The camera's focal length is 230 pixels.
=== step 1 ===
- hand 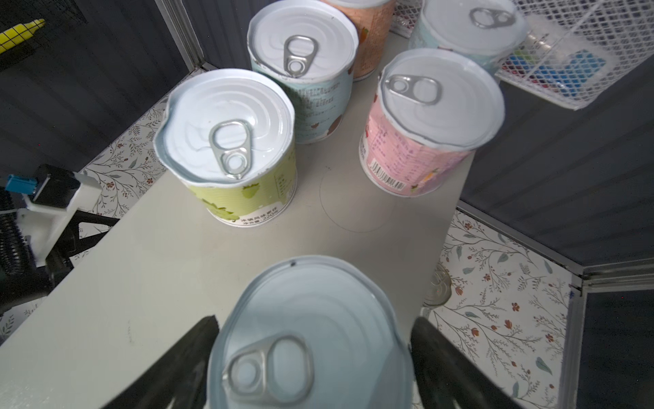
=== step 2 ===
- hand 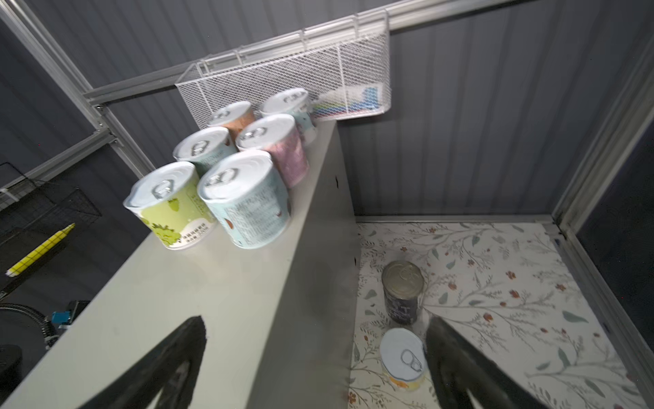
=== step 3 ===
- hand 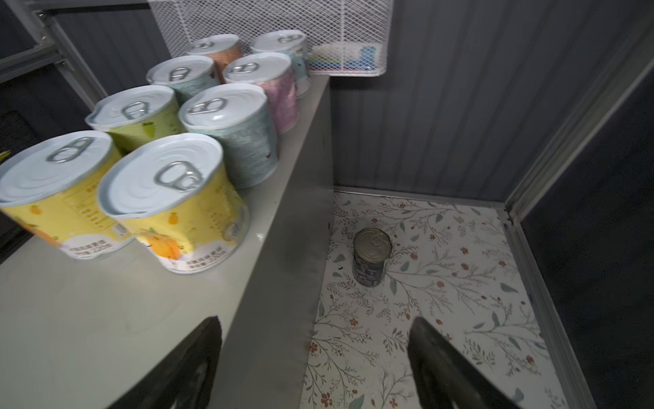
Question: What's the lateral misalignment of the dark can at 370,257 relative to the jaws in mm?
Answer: right 108

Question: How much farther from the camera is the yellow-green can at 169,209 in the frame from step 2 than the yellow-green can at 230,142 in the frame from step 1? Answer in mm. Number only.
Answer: 110

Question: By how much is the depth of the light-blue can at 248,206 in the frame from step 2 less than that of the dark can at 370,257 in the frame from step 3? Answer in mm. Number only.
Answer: 229

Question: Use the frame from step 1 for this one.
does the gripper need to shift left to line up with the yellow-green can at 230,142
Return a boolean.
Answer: True

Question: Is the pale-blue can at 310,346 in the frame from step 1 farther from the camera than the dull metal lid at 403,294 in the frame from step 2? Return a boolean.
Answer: False

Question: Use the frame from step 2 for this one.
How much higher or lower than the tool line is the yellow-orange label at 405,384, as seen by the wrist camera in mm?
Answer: down 323

